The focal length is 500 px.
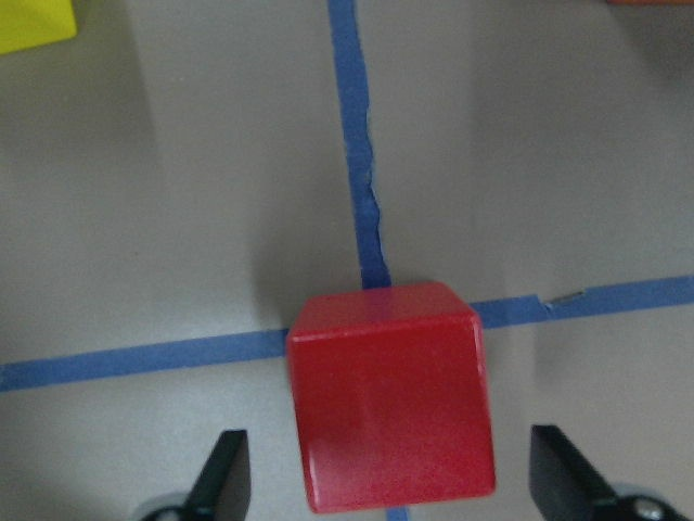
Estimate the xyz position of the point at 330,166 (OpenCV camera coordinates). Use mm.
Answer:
(-6, -31, 169)

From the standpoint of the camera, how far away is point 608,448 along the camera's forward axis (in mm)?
180

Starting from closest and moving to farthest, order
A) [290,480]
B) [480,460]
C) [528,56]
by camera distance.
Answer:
[480,460] → [528,56] → [290,480]

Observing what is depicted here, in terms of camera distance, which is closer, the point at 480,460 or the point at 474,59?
the point at 480,460

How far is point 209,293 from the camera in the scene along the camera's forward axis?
175mm

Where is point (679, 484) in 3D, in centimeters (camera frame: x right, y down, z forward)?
(12.0, 8.1, 18.1)

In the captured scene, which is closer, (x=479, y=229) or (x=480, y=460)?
(x=480, y=460)

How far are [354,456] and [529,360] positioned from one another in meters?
0.079

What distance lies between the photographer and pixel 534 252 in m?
0.171

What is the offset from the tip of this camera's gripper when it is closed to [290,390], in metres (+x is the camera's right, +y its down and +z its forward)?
(-0.033, -0.012, 0.019)

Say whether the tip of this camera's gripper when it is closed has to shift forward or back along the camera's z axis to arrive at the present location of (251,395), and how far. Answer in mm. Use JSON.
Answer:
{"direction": "forward", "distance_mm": 19}

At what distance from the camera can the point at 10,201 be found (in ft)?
0.563

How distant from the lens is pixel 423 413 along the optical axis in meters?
0.128

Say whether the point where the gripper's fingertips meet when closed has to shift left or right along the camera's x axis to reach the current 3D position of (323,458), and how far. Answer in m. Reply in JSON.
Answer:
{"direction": "left", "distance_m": 0.018}

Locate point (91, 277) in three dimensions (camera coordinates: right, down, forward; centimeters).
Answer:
(-8.9, 0.6, 17.5)

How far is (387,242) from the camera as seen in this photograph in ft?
0.563

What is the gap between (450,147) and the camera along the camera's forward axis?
167 mm

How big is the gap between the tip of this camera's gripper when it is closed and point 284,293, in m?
0.059

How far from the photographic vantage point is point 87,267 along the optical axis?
174mm

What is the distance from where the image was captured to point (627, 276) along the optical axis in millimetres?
172

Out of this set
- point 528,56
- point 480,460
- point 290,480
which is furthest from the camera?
point 290,480

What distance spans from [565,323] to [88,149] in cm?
17.3

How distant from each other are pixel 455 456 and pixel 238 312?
0.087 meters

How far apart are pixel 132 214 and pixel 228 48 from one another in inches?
2.51

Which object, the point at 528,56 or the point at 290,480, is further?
the point at 290,480

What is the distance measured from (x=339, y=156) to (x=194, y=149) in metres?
0.049
